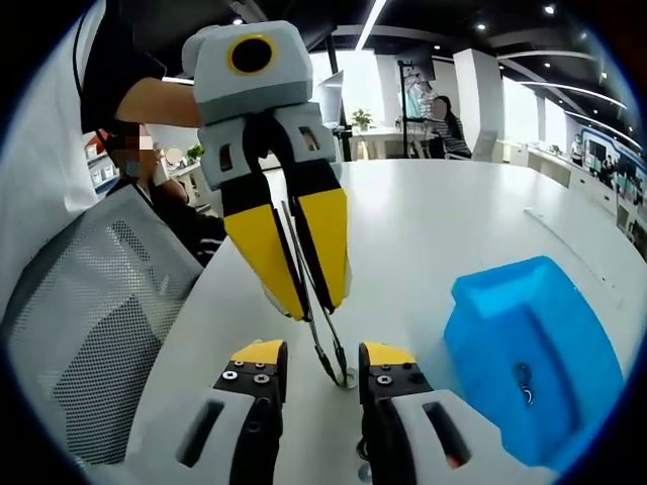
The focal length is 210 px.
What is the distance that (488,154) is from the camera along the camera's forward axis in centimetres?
146.9

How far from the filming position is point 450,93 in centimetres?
294.3

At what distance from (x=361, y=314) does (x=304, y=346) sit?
0.054 meters

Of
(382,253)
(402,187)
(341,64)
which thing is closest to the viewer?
(382,253)

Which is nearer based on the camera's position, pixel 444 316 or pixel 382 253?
pixel 444 316

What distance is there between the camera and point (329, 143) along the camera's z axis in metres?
0.106

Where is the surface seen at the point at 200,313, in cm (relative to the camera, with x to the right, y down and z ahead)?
(-12.9, 6.9, 18.7)

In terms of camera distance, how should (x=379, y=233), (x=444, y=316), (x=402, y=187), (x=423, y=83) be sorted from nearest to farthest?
1. (x=444, y=316)
2. (x=379, y=233)
3. (x=402, y=187)
4. (x=423, y=83)

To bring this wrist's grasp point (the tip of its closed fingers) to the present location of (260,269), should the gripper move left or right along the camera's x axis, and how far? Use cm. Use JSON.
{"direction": "left", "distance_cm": 2.7}

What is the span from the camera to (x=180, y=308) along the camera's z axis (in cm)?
21.3

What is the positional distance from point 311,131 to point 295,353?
0.152 metres

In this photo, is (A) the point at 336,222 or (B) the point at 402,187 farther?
(B) the point at 402,187

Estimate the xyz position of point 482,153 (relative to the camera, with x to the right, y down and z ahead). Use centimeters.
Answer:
(151.2, -90.3, 148.8)

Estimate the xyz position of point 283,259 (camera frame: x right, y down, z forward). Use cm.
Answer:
(-1.5, 0.4, 7.5)

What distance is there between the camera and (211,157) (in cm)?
9.7

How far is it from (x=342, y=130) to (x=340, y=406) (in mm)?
841

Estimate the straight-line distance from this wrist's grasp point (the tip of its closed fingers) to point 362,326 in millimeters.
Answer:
43

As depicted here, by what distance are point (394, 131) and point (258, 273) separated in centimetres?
247.5

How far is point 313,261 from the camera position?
0.268 feet

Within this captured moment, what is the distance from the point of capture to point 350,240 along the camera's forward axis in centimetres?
26.9

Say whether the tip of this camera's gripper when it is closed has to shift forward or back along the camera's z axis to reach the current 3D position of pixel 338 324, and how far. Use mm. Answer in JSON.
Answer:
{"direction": "forward", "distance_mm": 40}

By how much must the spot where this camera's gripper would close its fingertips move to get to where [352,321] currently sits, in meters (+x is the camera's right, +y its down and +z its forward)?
(0.018, -0.001, 0.040)

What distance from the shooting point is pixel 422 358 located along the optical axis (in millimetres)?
127

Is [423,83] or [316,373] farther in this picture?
[423,83]

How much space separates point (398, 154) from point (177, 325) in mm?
2854

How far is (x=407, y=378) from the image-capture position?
7.0 cm
